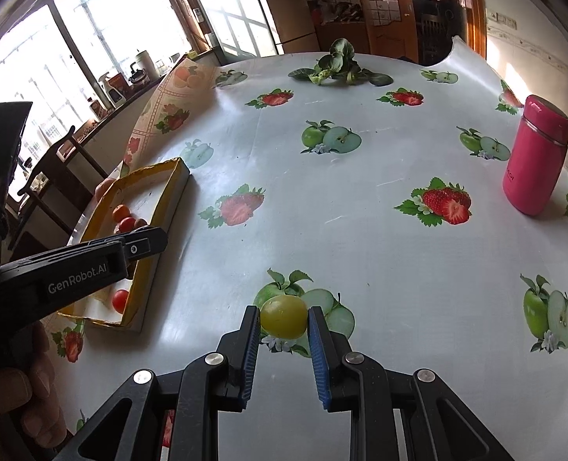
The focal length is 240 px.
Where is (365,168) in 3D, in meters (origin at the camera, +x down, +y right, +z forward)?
(-0.081, 0.104, 0.290)

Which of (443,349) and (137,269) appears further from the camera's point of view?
(137,269)

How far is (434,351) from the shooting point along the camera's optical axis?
139 mm

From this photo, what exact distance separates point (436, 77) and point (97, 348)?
809mm

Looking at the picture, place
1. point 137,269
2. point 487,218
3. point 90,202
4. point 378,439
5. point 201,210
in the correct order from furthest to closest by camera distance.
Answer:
point 90,202 → point 201,210 → point 137,269 → point 487,218 → point 378,439

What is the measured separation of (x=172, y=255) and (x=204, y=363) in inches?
9.82

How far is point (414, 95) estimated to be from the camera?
35.8cm

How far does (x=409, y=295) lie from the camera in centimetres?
17.5

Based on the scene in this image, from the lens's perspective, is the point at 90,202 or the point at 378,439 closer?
the point at 378,439

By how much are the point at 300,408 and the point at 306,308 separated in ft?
0.306

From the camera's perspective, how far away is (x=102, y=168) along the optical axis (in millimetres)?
1052

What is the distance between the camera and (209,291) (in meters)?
0.240

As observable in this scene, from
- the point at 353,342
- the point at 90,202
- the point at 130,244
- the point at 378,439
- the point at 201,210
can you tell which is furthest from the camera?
the point at 90,202

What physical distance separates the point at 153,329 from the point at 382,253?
256 millimetres

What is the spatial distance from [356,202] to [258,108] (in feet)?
0.960

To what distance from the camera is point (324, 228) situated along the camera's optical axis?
0.819 feet

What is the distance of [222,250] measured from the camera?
272 mm

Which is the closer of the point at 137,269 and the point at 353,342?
the point at 353,342

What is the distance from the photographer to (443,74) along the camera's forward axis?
1.255ft

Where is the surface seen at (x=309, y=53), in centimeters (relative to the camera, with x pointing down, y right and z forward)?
(-44.3, 6.2, 48.0)

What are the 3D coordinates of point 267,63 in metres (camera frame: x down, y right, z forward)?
(-0.424, -0.040, 0.502)

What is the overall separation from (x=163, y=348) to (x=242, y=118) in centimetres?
40.5

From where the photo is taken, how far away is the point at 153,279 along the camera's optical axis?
0.900 ft
